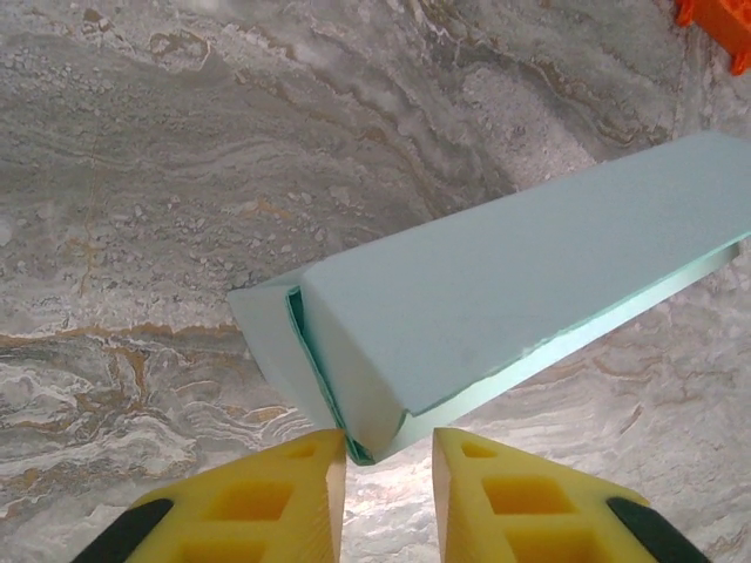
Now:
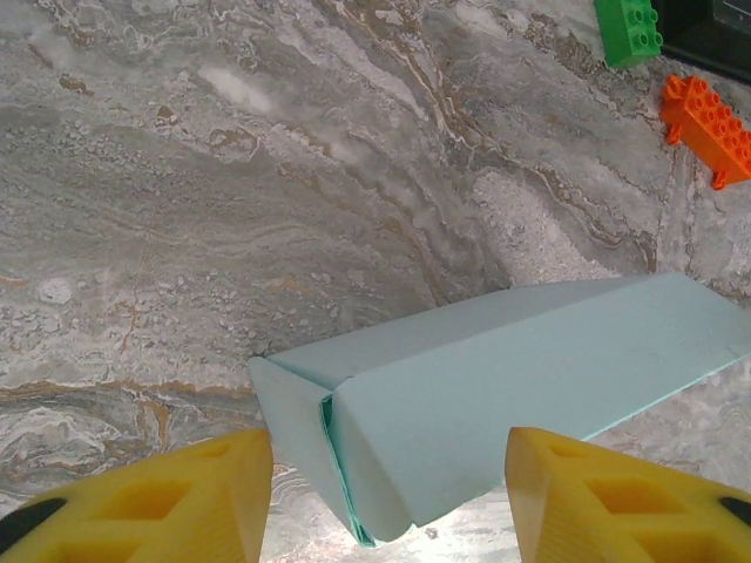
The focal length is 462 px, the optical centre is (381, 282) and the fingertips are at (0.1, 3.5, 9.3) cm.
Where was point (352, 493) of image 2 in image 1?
[337, 399]
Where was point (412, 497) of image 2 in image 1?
[402, 382]
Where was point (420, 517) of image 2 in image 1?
[415, 405]
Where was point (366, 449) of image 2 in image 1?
[341, 333]
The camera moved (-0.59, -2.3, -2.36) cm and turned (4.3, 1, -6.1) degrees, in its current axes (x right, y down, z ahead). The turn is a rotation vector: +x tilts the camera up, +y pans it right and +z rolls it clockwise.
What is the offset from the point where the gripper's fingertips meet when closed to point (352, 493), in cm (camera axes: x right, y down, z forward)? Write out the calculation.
Match in image 1: (337, 399)
Lens distortion: small
Corrected for the turn = (337, 399) rotated by (-4.3, -1, 6.1) degrees = (313, 431)
Shift in y = 431 − 493 = -62 px
Pixels from centre = 431 − 282 = 149 px
Depth = (focal length × move down − pixels from centre × move ahead) / shift = (462 × (-2.3) − 149 × (-2.36)) / (-62) = (-1062.6 − (-351.64)) / (-62) = -710.96 / (-62) = 11.5 cm
Right of the camera = (x − centre x) × depth / focal length = (352 − 381) × 11.5 / 462 = -0.7 cm
Down from the camera = (y − centre y) × depth / focal length = (493 − 282) × 11.5 / 462 = 5.3 cm
Offset = (right, down, depth) − fingertips = (-0.7, 5.3, 11.5) − (0.1, 3.5, 9.3) = (-0.8, 1.8, 2.2) cm
Would closing now pinch that exact spot? no
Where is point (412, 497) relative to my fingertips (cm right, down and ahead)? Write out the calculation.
Match in image 1: (402, 382)
Lens distortion: small
Corrected for the turn = (402, 382) rotated by (-4.3, -1, 6.1) degrees = (381, 420)
Shift in y = 420 − 497 = -77 px
Pixels from centre = 420 − 282 = 138 px
Depth = (focal length × move down − pixels from centre × move ahead) / shift = (462 × (-2.3) − 138 × (-2.36)) / (-77) = (-1062.6 − (-325.68)) / (-77) = -736.92 / (-77) = 9.6 cm
Right of the camera = (x − centre x) × depth / focal length = (412 − 381) × 9.6 / 462 = 0.6 cm
Down from the camera = (y − centre y) × depth / focal length = (497 − 282) × 9.6 / 462 = 4.5 cm
Offset = (right, down, depth) − fingertips = (0.6, 4.5, 9.6) − (0.1, 3.5, 9.3) = (0.5, 1.0, 0.3) cm
Would closing now pinch that exact spot? yes
